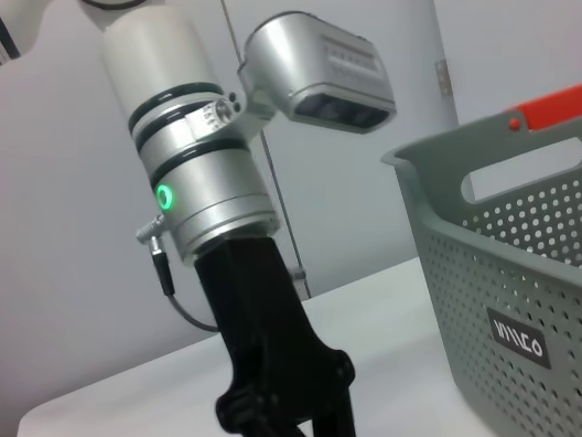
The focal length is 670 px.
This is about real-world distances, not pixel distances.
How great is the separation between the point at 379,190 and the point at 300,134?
132 mm

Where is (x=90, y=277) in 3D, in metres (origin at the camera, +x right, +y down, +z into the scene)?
(-0.248, 0.073, 0.834)

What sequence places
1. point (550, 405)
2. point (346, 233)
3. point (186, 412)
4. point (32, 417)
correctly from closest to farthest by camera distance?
point (550, 405)
point (186, 412)
point (32, 417)
point (346, 233)

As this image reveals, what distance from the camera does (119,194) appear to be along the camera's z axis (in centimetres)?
82.3

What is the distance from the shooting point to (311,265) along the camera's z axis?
90.3 centimetres

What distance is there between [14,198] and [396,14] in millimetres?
513

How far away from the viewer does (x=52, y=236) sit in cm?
81.5

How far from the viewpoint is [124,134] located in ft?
2.657

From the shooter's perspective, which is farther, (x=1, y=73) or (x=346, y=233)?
(x=346, y=233)

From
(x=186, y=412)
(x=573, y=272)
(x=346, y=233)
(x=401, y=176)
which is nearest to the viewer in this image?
(x=573, y=272)

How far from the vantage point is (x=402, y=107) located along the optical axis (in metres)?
0.867

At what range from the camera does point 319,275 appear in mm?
908

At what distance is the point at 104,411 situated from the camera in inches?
28.75

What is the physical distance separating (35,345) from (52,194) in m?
0.191

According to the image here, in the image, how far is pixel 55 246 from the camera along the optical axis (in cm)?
81.8

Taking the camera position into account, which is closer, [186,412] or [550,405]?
[550,405]

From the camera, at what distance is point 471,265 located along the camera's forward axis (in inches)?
15.74

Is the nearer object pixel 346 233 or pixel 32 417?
pixel 32 417

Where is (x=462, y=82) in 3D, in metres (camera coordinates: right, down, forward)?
(0.211, -0.168, 0.827)

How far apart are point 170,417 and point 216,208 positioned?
1.205ft

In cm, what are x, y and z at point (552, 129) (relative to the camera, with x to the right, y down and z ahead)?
(21.2, -7.2, 54.4)

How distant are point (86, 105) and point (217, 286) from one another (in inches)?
19.72
